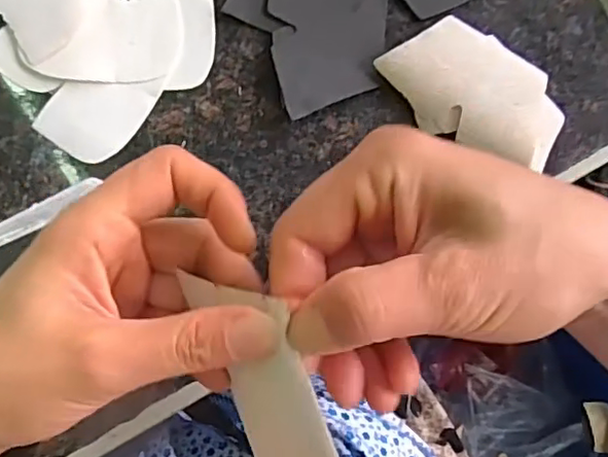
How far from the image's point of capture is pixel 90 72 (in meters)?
0.32

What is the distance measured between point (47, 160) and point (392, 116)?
0.19 m

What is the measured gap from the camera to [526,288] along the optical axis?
0.19 meters

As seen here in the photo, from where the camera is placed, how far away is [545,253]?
0.621 ft

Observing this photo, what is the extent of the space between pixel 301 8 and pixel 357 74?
4.7 cm

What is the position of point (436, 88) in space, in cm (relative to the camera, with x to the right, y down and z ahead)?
(7.1, -7.6, 34.4)

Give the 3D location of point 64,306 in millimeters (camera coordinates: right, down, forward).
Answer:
(-81, 26, 196)

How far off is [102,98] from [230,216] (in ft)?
0.50

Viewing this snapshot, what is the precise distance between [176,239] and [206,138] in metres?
0.12

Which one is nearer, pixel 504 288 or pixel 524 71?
pixel 504 288

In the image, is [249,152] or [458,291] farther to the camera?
[249,152]

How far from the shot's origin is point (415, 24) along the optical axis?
0.36 metres

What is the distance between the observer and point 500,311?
0.19m

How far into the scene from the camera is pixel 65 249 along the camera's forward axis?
198 mm

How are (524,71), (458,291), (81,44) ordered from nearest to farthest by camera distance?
(458,291) < (81,44) < (524,71)

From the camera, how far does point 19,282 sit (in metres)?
0.20

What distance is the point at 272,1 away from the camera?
1.116 ft

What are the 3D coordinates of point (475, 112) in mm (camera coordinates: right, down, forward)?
(93, -63, 346)

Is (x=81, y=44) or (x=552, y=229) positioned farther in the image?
(x=81, y=44)

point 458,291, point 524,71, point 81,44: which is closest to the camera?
point 458,291

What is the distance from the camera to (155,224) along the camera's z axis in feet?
0.74

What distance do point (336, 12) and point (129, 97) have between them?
0.12 metres

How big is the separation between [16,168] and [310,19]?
17.9 cm
